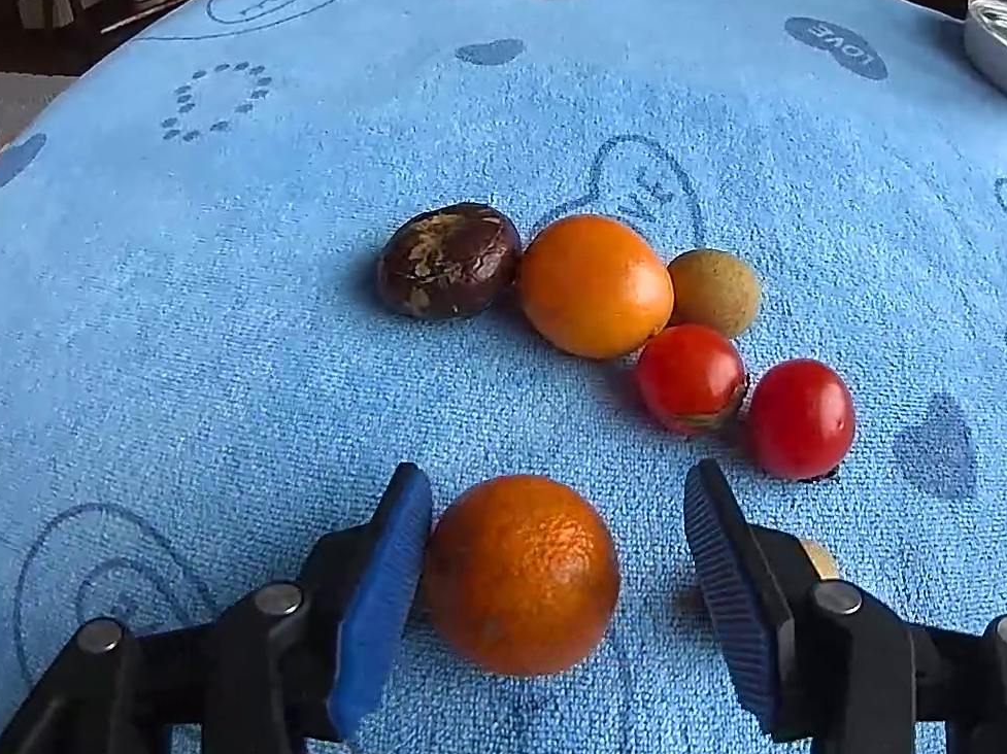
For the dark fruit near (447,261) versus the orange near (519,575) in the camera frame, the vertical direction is up.
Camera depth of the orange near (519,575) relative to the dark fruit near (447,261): closer.
